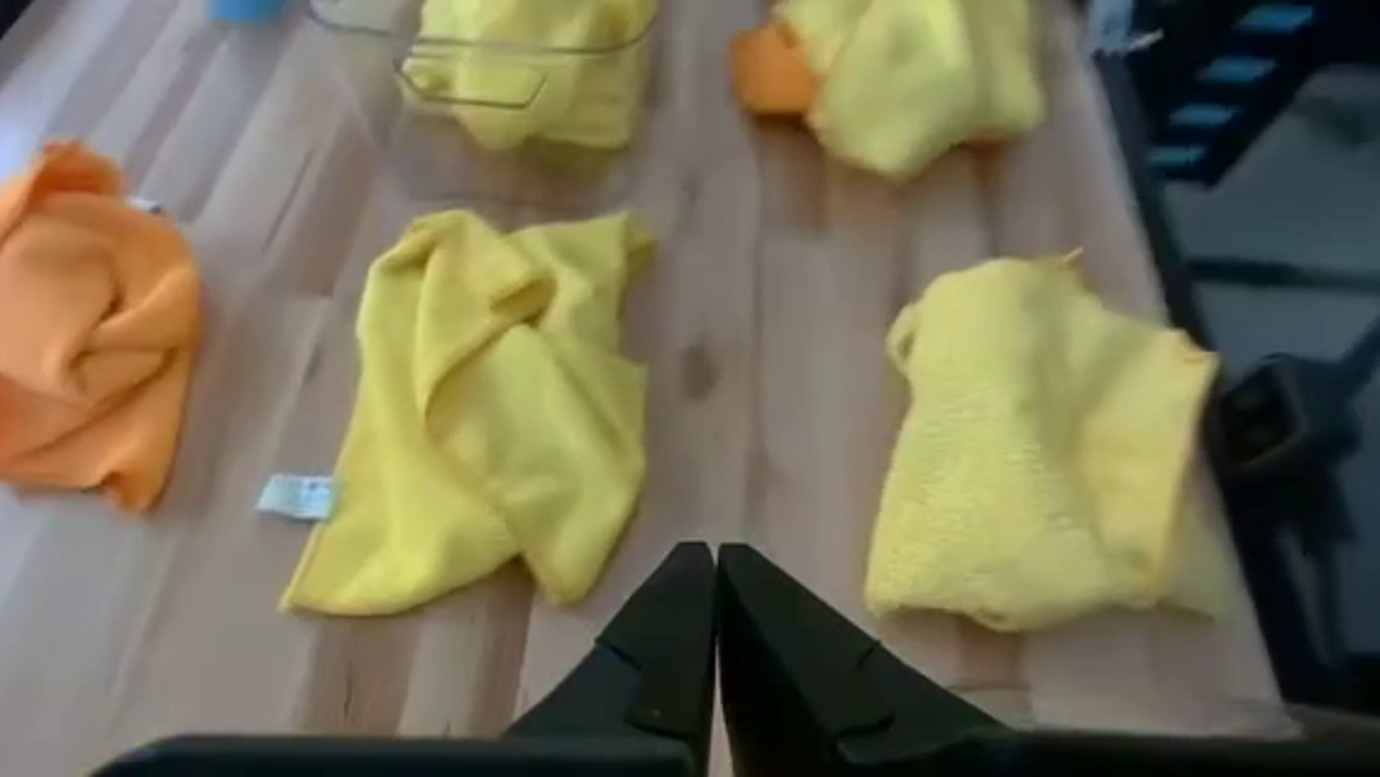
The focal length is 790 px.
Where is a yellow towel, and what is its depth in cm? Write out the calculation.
Position in the image: (487, 475)
Edges: (356, 410), (644, 419)
Span in pixels = sqrt((644 - 356)^2 + (419 - 410)^2) = 288 px
True span ≈ 13.4 cm
Distance from the camera = focal length * true span / span in pixels = 790 * 13.4 / 288 = 36.8 cm
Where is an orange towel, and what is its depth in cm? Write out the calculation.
Position in the image: (42, 291)
Edges: (6, 479), (80, 148)
Span in pixels = sqrt((80 - 6)^2 + (479 - 148)^2) = 339 px
True span ≈ 16.5 cm
Distance from the camera = focal length * true span / span in pixels = 790 * 16.5 / 339 = 38.5 cm
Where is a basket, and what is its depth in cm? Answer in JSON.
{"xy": [509, 120], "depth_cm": 44.4}
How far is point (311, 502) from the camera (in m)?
0.359
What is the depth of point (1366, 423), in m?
0.341
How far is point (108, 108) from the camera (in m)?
0.490
